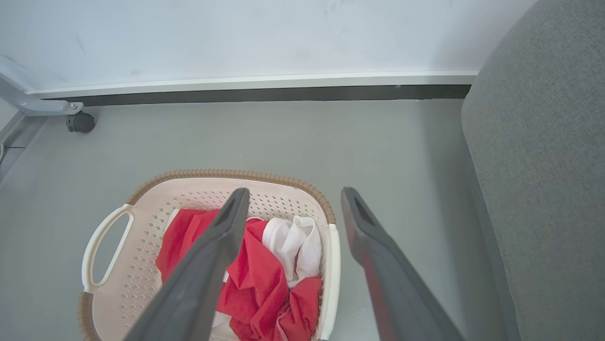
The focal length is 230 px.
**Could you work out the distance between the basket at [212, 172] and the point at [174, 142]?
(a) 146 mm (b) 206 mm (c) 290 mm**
c

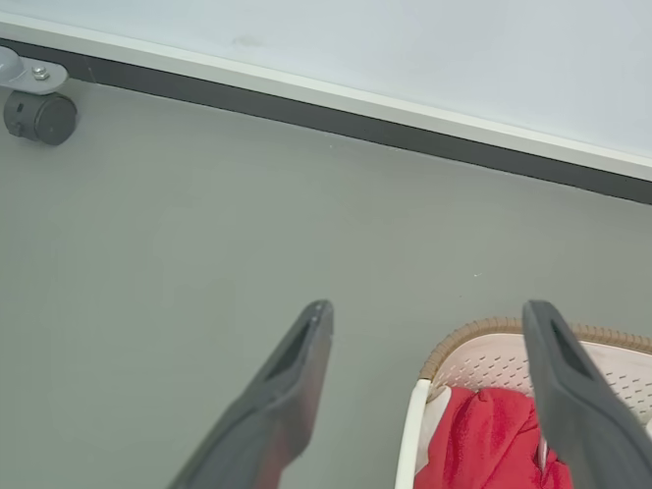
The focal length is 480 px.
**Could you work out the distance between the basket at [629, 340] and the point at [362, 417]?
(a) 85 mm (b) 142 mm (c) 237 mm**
c

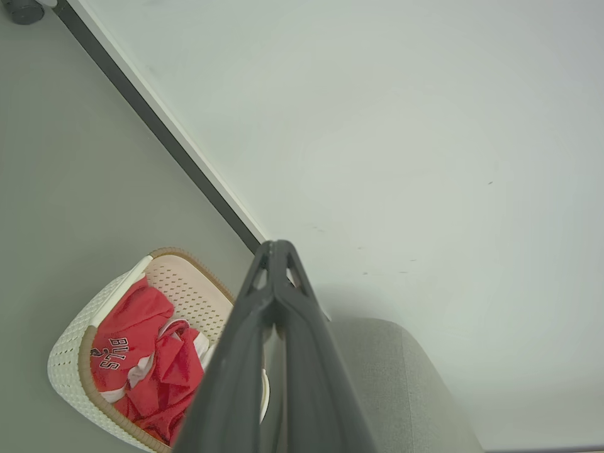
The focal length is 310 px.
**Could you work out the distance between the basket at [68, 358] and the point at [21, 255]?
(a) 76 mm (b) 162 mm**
b

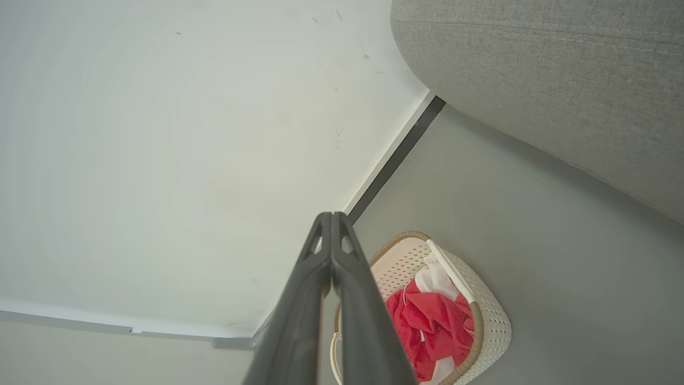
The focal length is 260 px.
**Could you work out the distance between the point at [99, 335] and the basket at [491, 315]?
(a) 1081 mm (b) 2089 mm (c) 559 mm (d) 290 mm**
a

